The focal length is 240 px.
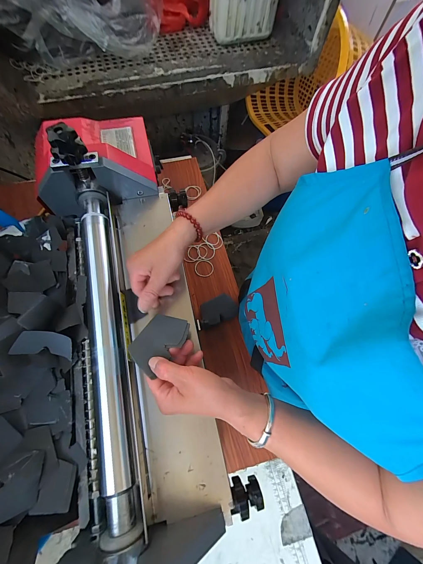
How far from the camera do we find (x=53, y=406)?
0.384 meters

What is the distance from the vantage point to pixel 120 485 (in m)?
0.278

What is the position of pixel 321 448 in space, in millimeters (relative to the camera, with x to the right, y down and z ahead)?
(121, 183, 267)

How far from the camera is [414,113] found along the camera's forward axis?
0.553ft

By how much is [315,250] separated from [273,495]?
1.698 feet

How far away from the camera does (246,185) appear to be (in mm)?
370

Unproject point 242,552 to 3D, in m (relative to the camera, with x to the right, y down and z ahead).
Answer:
(0.055, 0.492, 0.440)

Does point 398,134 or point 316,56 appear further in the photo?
point 316,56

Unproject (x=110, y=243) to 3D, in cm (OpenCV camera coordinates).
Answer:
(-16.8, -6.4, 40.5)

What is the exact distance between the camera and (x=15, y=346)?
0.364m

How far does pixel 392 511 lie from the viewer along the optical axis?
0.787 ft

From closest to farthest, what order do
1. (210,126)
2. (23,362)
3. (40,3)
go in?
1. (23,362)
2. (40,3)
3. (210,126)

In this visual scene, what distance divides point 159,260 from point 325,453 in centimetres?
29.9

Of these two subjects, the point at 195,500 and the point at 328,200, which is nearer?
the point at 328,200

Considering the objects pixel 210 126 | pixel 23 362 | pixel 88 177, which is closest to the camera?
pixel 23 362

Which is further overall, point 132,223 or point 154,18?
point 154,18

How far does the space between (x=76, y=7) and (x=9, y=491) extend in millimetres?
1067

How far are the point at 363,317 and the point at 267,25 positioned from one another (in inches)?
40.34

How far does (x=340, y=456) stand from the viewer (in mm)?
262

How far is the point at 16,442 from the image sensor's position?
364 mm

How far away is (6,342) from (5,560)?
0.267 m

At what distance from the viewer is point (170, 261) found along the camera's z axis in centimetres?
33.4

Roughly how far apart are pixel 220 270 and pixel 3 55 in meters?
0.890
